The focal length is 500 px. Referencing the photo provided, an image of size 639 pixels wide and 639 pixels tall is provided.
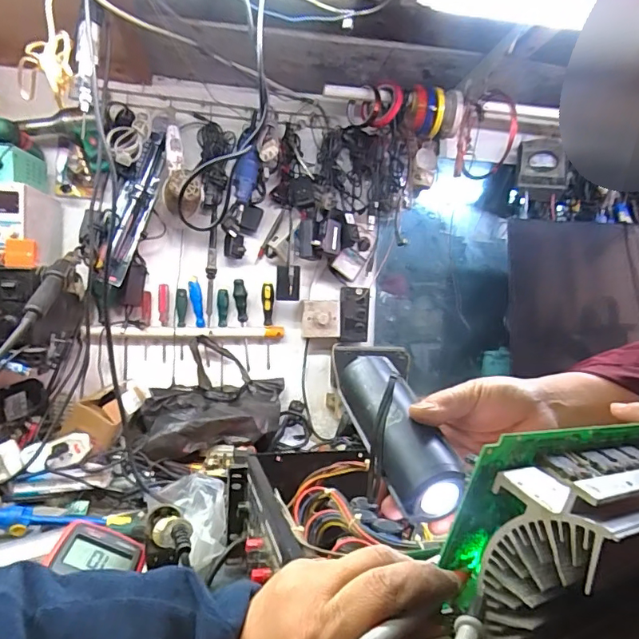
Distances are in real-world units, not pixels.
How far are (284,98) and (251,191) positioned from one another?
24.1 cm

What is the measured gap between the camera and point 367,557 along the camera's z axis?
0.863ft

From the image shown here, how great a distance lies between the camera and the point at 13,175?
3.046ft

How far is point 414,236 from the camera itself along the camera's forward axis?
4.137 feet

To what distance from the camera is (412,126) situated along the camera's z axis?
1133mm

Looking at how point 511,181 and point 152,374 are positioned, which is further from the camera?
point 511,181

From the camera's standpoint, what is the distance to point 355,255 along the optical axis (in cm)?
119.2

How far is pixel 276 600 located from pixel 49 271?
0.773 m

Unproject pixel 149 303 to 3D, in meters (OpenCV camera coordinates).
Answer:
(-0.384, -0.037, 1.127)

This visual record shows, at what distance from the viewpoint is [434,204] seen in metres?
1.591

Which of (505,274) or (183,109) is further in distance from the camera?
(505,274)

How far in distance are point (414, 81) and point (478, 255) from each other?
0.453m

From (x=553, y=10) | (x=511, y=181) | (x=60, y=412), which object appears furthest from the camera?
(x=511, y=181)

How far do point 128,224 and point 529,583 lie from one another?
104.5 centimetres

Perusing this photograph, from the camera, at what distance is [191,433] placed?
0.971 meters

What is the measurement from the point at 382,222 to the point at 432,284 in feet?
0.696

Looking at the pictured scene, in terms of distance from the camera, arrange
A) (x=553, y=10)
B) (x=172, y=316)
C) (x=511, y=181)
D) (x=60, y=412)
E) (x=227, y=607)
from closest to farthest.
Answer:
(x=227, y=607)
(x=553, y=10)
(x=60, y=412)
(x=172, y=316)
(x=511, y=181)

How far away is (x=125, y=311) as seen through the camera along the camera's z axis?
111.2cm

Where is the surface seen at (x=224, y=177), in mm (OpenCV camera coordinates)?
(-212, -318, 1118)

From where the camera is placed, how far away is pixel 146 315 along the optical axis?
1134 mm

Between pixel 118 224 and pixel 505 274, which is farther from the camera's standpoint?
pixel 505 274

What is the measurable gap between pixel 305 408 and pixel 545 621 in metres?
0.922

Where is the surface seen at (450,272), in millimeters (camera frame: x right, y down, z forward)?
(347, -123, 1315)
